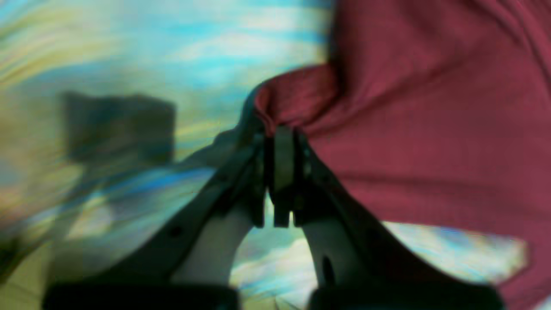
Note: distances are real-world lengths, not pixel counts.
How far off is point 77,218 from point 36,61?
0.076m

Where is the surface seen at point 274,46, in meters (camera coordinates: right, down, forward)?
(-0.003, -0.059, 0.125)

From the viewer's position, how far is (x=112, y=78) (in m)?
0.110

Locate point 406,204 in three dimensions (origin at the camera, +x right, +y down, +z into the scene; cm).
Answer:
(8.5, 3.2, 15.7)

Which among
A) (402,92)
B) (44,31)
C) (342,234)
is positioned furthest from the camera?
(402,92)

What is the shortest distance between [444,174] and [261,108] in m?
0.131

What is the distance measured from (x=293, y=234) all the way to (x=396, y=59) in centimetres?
12.4

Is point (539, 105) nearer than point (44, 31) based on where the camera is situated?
No

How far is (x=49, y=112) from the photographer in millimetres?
107

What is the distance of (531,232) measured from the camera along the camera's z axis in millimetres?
183

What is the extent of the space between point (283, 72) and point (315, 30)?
0.097 ft

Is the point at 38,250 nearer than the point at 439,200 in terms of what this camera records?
Yes

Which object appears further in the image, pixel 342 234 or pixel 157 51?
pixel 157 51

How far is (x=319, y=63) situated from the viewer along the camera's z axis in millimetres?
133

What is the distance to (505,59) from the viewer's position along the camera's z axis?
0.518ft

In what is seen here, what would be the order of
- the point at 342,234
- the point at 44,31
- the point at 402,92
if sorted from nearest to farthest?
the point at 342,234 → the point at 44,31 → the point at 402,92

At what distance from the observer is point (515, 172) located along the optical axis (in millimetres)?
170

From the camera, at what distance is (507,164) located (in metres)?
0.168

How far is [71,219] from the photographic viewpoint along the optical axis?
4.65 inches

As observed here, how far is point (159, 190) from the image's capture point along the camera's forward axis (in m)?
0.126

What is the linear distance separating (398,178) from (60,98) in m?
0.188

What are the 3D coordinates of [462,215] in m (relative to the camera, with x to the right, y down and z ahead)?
(0.133, 0.043, 0.169)

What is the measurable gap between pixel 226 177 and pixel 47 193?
99mm
